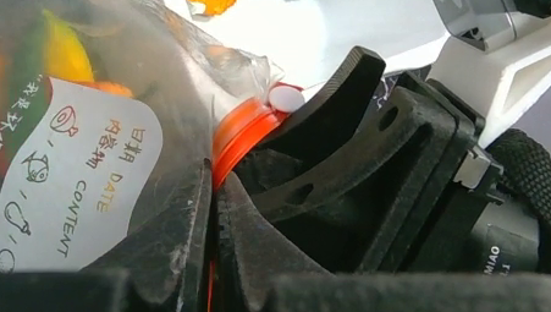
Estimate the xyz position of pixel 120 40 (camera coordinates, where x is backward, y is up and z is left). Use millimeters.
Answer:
(-166, 37, 51)

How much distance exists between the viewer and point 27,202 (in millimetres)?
150

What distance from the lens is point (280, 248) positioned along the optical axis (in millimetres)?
90

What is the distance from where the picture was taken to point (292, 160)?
0.208 metres

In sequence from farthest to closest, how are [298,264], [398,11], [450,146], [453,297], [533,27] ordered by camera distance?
1. [398,11]
2. [533,27]
3. [450,146]
4. [298,264]
5. [453,297]

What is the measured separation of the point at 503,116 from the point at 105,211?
4.92 inches

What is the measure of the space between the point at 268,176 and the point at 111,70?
2.92 inches

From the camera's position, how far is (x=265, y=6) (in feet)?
1.687

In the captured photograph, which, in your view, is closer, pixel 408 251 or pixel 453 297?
pixel 453 297

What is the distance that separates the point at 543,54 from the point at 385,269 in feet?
0.259

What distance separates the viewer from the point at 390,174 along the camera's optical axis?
5.90 inches

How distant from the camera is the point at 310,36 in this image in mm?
552

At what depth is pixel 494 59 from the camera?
16.8 cm

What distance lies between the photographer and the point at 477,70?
173 mm

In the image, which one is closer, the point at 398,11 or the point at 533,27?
the point at 533,27

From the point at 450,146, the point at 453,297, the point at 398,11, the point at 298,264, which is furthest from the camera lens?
the point at 398,11

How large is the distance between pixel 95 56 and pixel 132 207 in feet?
0.173

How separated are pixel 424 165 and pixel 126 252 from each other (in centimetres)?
8.6

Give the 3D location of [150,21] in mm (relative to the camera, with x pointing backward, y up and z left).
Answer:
(-169, 44, 41)

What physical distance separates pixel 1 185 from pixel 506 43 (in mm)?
161

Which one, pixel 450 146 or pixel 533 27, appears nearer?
pixel 450 146

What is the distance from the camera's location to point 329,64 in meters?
0.548

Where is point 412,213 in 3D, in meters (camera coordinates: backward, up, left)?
(-0.150, -0.015, -0.037)
